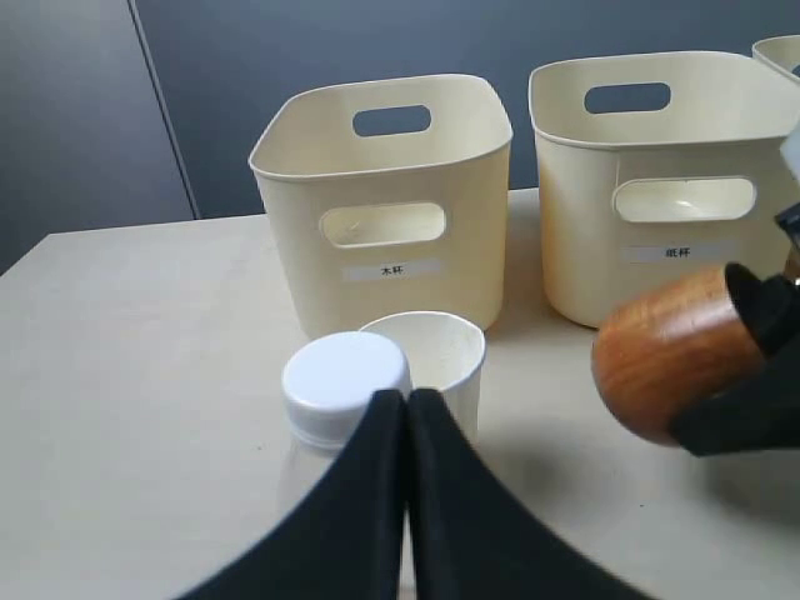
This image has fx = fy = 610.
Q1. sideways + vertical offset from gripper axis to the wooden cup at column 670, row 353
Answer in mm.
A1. right 116, down 54

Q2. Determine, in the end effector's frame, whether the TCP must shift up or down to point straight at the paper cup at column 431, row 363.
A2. down

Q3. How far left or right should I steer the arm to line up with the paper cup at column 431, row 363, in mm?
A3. right 17

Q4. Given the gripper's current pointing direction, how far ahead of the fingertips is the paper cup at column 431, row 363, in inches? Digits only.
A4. 8.0

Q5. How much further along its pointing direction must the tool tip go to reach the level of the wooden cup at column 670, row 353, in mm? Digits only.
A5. 137

